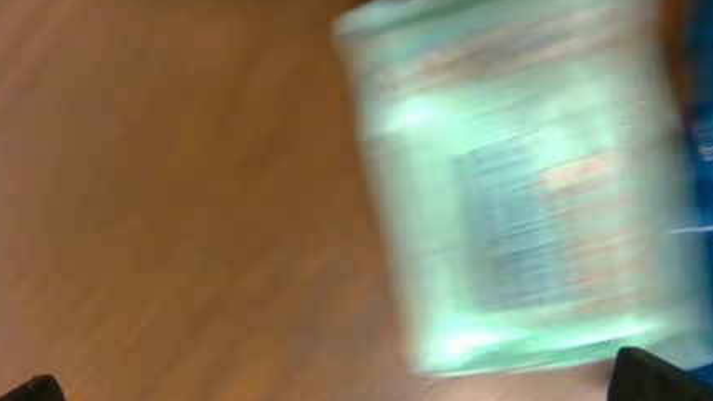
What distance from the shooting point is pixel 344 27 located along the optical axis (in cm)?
19.2

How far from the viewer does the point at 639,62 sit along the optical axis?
0.566ft

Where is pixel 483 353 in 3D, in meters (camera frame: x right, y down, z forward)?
(0.046, 0.056, 0.200)

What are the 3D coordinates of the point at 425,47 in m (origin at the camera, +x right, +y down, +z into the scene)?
(0.023, -0.052, 0.187)

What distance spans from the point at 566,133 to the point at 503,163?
0.86 inches

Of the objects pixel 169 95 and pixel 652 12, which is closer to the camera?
pixel 652 12

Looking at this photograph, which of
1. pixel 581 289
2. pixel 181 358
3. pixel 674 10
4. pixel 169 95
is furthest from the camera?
pixel 181 358

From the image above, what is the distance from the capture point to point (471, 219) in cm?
19.3

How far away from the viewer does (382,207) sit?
200mm

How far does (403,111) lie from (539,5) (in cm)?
5.4

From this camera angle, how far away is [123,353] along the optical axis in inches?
9.52

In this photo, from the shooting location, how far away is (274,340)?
0.221 m

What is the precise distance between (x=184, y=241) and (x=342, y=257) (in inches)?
2.72

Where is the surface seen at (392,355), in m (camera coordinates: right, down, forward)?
(0.014, 0.060, 0.209)

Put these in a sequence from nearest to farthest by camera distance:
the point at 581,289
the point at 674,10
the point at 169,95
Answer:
the point at 674,10, the point at 581,289, the point at 169,95

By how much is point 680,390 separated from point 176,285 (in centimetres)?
19.4

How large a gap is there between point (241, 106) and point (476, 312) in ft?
0.385

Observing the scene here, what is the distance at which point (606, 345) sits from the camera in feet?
0.620

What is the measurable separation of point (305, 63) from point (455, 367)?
0.413 ft

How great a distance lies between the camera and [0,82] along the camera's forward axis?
0.763ft

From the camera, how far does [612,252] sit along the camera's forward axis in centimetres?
18.4

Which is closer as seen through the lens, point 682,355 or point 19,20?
point 682,355

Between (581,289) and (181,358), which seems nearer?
(581,289)
